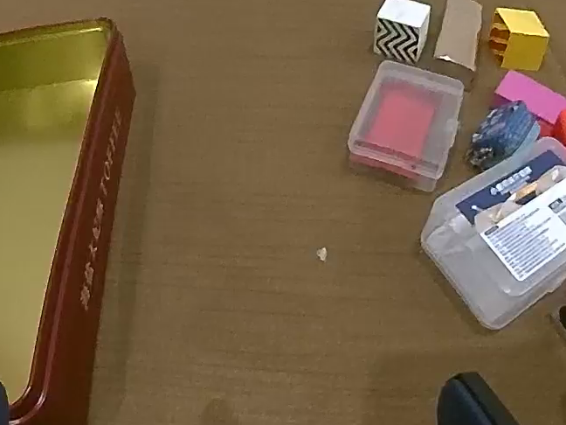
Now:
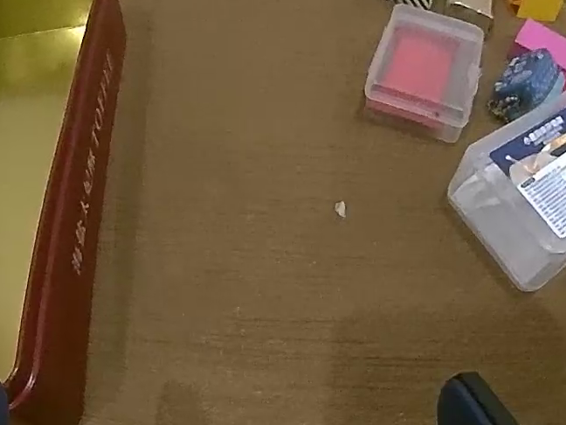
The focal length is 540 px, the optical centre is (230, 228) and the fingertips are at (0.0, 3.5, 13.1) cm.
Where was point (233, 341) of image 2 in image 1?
[223, 370]
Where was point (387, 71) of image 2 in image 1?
[370, 126]
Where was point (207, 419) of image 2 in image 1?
out of view
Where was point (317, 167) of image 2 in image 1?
[303, 214]
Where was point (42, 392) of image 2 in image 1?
[50, 410]
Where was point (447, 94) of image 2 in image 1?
[425, 148]
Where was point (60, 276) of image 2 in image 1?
[70, 308]
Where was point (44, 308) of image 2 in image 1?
[54, 335]
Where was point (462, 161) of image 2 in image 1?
[432, 211]
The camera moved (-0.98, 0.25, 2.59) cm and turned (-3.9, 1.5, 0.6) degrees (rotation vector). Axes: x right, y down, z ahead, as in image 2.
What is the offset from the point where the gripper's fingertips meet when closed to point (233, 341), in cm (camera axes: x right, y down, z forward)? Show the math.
Same point in image 1: (223, 370)
Lens distortion: small
Without the rotation = (223, 370) rotated by (3.9, -1.5, -0.6) degrees = (210, 332)
Disparity in x = 210 - 233 = -23 px
Pixels from centre = 210 - 230 = -20 px
Depth = (focal length * move right - pixels from centre * move ahead) / disparity = (540 * (-0.98) - (-20) * 2.59) / (-23) = (-529.2 - (-51.8)) / (-23) = -477.4 / (-23) = 20.8 cm
Right of the camera = (x - centre x) * depth / focal length = (233 - 230) * 20.8 / 540 = 0.1 cm
Down from the camera = (y - centre y) * depth / focal length = (341 - 228) * 20.8 / 540 = 4.4 cm
Offset = (right, down, depth) - fingertips = (0.1, 4.4, 20.8) - (0.0, 3.5, 13.1) = (0.1, 0.9, 7.7) cm
Would closing now pinch that exact spot? no
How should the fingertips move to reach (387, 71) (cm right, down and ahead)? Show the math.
Same point in image 1: (370, 126)
Lens distortion: too large to triangulate
Depth by eye: about 25.4 cm
Right of the camera: about 7.9 cm
Down from the camera: about -7.8 cm
Offset = (right, down, depth) - fingertips = (7.9, -7.8, 25.4) - (0.0, 3.5, 13.1) = (7.9, -11.3, 12.3) cm
Would closing now pinch that exact spot? no
